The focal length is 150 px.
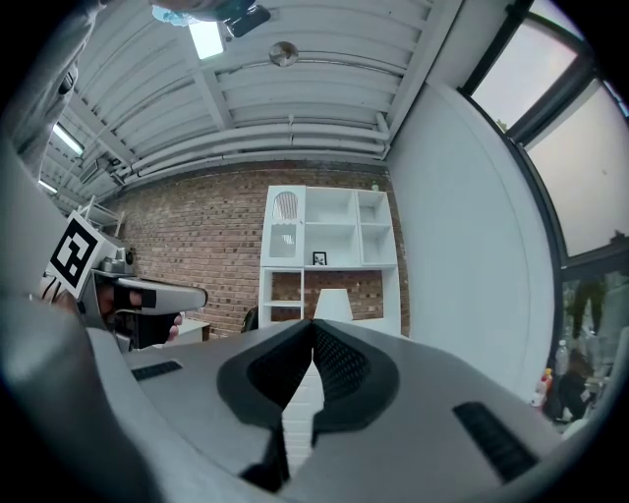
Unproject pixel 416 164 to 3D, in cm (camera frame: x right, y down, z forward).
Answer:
(93.3, -78.3, 110.6)

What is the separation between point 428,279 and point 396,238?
525 millimetres

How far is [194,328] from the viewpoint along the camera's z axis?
96.0 cm

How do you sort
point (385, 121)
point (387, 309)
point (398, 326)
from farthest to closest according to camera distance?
point (385, 121)
point (387, 309)
point (398, 326)

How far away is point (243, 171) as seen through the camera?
1.54 m

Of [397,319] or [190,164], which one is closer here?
[397,319]

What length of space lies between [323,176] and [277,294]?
130.7 cm

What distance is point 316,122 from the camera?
1.42 metres

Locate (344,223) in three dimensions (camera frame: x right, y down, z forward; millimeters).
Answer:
(219, -192, 1083)

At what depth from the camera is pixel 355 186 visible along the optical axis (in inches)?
60.32

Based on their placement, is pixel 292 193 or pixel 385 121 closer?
pixel 292 193

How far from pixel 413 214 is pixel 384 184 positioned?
56.1cm

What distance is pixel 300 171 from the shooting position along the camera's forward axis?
61.21 inches

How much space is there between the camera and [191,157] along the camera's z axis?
1305 millimetres

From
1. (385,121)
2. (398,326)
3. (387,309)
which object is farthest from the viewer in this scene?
(385,121)

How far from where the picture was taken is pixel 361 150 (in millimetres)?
1465

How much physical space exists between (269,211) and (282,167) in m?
0.83

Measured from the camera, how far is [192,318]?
113.6 centimetres

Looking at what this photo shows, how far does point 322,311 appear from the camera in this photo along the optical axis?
75.0 centimetres

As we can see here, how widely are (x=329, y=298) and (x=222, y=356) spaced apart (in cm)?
75.7

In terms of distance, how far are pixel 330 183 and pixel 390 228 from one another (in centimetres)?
82.4

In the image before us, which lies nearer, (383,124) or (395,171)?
(383,124)

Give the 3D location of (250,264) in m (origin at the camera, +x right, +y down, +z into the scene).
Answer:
(-0.588, 0.140, 1.279)
